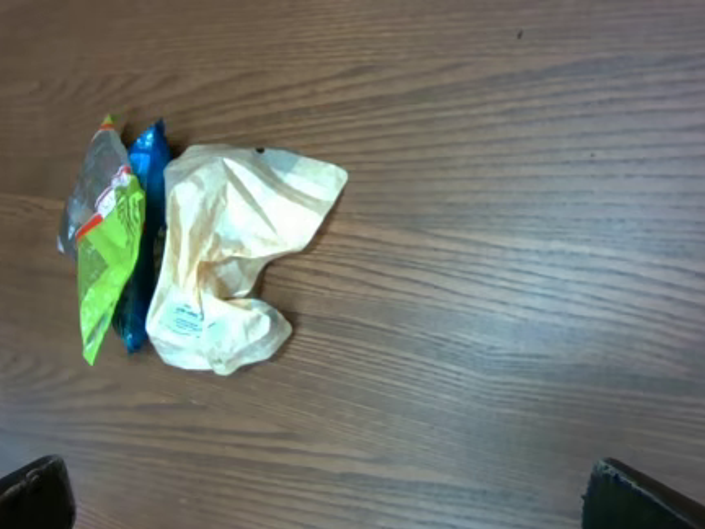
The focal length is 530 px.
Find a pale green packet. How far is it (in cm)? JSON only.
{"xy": [110, 234], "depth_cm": 41.0}
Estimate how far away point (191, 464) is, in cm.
44.0
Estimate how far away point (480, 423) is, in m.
0.35
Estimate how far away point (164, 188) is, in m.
0.44
